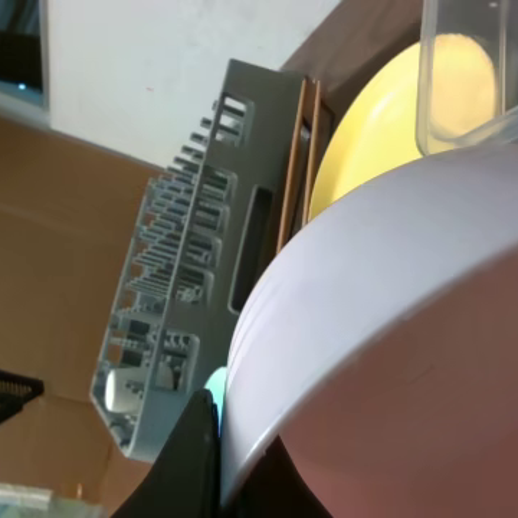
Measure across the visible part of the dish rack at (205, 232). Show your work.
Physical size ≈ 45.7 cm
Opposite edges: (142, 459), (253, 66)
Size in pixels = √((253 - 142)² + (459 - 66)²) = 408 px
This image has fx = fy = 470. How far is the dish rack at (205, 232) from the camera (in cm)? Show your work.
Distance from the camera = focal length · physical size / size in pixels = 470 · 45.7 / 408 = 52.6 cm
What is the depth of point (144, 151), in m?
1.15
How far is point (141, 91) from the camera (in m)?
0.87
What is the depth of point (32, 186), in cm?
110.0
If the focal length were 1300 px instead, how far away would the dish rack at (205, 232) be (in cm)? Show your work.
Distance from the camera = focal length · physical size / size in pixels = 1300 · 45.7 / 408 = 145.6 cm
